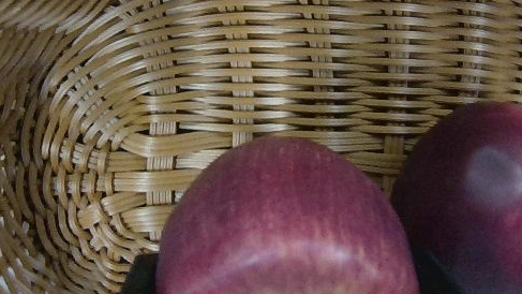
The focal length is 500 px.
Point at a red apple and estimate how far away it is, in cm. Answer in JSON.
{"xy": [283, 253], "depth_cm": 11.7}
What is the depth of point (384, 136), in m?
0.22
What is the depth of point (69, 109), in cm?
20.0
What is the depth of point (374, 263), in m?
0.12
